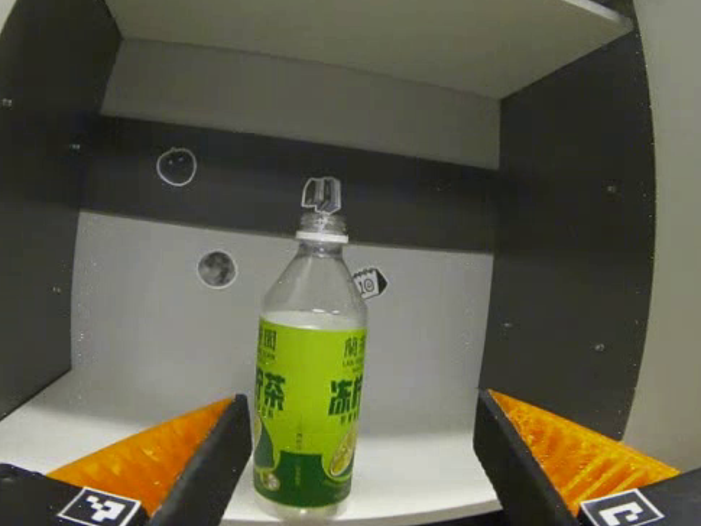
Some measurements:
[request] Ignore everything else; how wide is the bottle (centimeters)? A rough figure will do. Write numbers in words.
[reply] Five centimetres
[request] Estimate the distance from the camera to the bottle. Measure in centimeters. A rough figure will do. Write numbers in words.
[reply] Twenty-one centimetres
